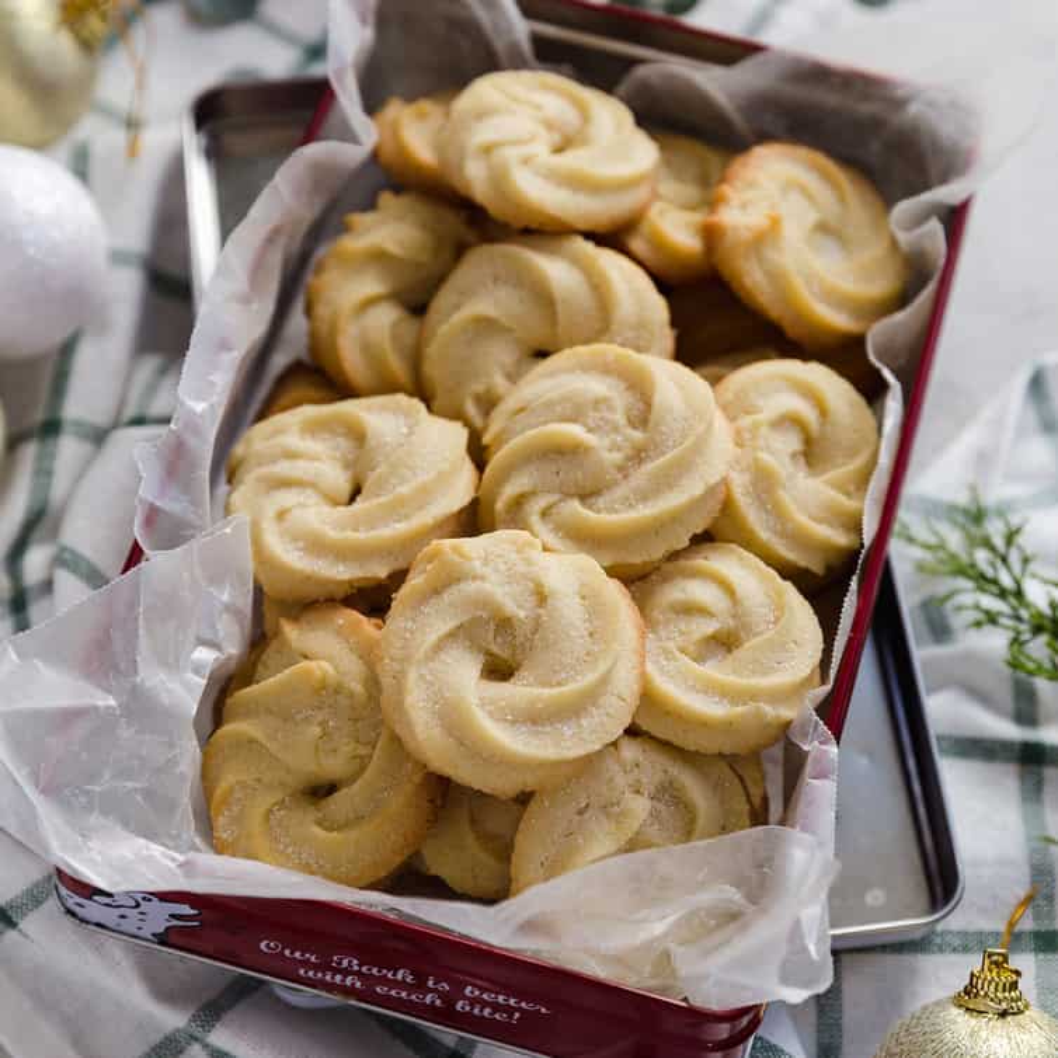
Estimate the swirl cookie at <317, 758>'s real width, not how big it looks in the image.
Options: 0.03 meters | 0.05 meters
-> 0.05 meters
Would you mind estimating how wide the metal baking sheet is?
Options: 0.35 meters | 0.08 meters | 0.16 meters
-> 0.16 meters
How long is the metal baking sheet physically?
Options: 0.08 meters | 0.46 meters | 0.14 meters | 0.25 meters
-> 0.25 meters
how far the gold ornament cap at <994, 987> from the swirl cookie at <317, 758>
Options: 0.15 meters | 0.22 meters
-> 0.15 meters
